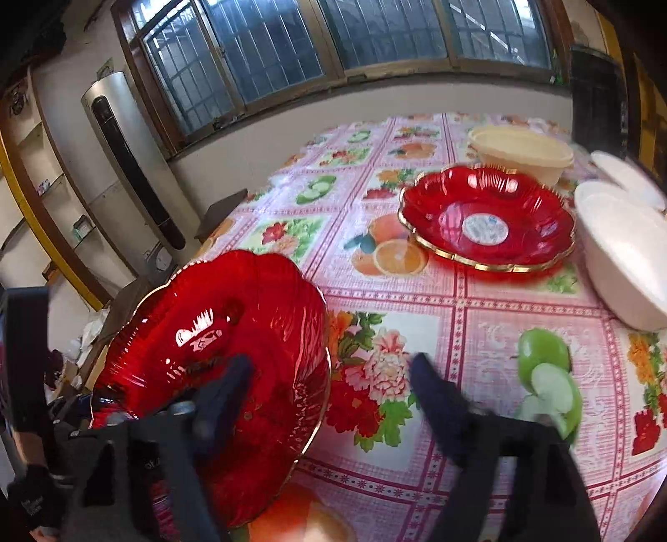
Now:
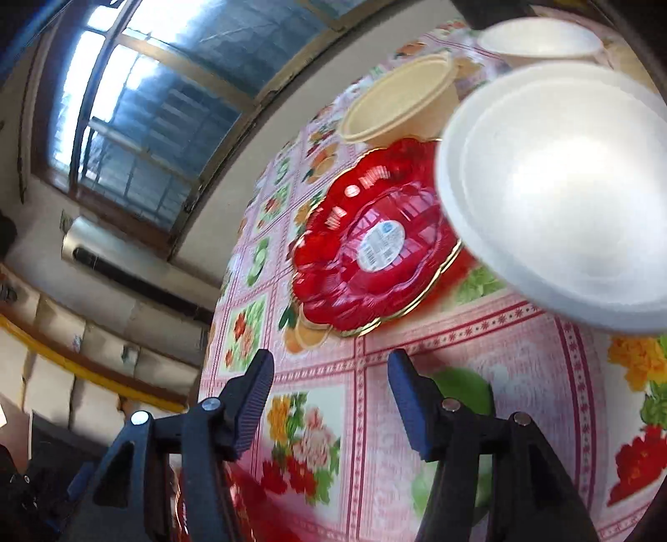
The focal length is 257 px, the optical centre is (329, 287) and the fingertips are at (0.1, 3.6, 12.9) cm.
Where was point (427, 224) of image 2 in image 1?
[530, 235]
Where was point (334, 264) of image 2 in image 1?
[438, 220]
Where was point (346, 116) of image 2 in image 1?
[474, 131]
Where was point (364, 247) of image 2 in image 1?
[469, 222]
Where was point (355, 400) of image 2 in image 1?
[452, 334]
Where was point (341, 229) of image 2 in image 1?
[450, 200]
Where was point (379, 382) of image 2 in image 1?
[481, 323]
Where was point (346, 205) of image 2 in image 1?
[460, 187]
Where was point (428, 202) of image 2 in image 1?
[531, 222]
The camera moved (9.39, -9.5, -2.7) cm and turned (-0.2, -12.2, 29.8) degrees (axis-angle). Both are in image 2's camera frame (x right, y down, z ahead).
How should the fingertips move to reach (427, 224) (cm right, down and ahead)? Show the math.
Same point in image 1: (530, 235)
Lens distortion: too large to triangulate
Depth ~ 15.0 cm
Right of the camera ~ 6.2 cm
Down from the camera ~ -4.0 cm
From the fingertips = (right, down, depth) - fingertips = (6.2, -4.0, 15.0) - (0.1, 3.6, 12.9) = (6.1, -7.6, 2.1) cm
Would the fingertips close on that exact spot? no
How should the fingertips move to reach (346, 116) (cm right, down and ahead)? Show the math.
Same point in image 1: (474, 131)
Lens distortion: too large to triangulate
Depth ~ 23.9 cm
Right of the camera ~ 1.9 cm
Down from the camera ~ -19.0 cm
From the fingertips = (right, down, depth) - fingertips = (1.9, -19.0, 23.9) - (0.1, 3.6, 12.9) = (1.8, -22.6, 11.0) cm
Would the fingertips close on that exact spot? no
